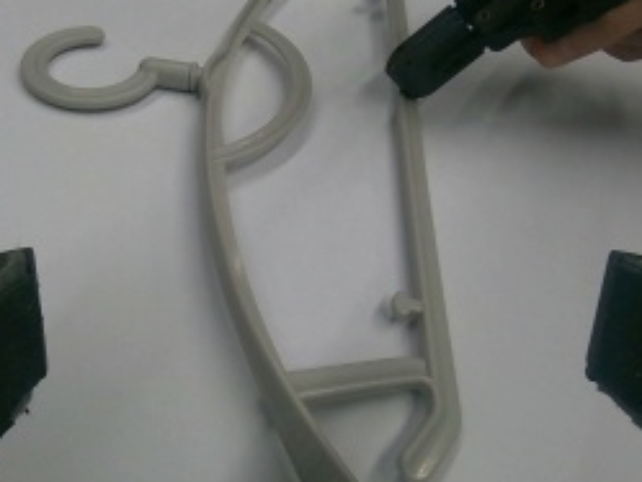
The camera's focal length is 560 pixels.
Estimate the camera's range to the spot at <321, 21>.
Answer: Looks like 33.5 centimeters.
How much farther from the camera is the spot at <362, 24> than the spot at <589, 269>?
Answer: The spot at <362, 24> is 10.0 centimeters farther back.
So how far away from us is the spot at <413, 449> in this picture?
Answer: Estimated at 17.3 centimeters.
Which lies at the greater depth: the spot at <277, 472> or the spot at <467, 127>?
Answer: I'd go with the spot at <467, 127>.
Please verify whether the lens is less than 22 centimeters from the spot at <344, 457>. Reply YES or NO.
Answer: YES.
